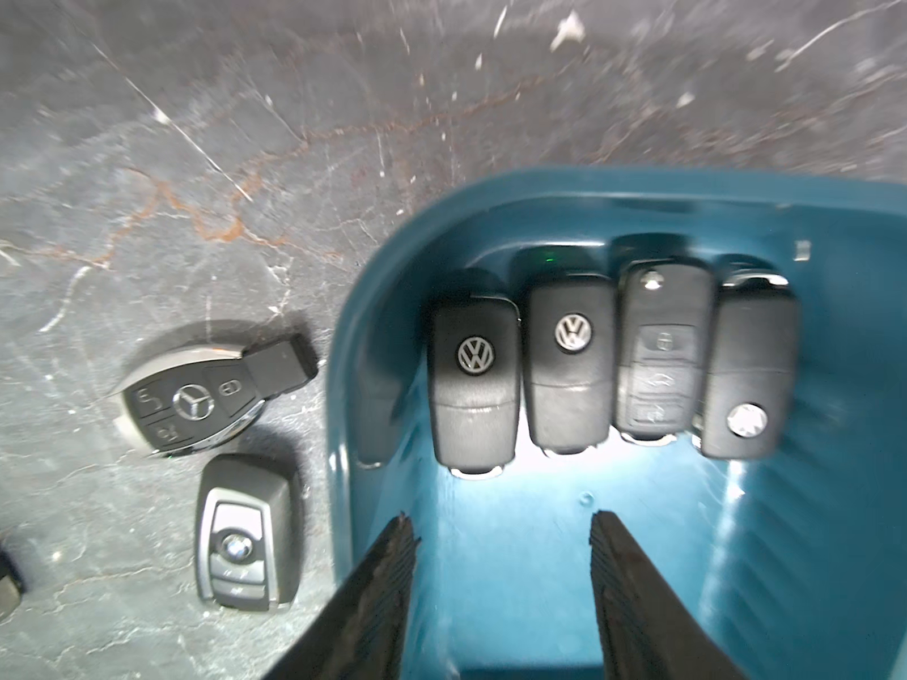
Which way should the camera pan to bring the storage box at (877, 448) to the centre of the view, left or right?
right
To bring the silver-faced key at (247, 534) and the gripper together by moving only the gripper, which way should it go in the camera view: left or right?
left
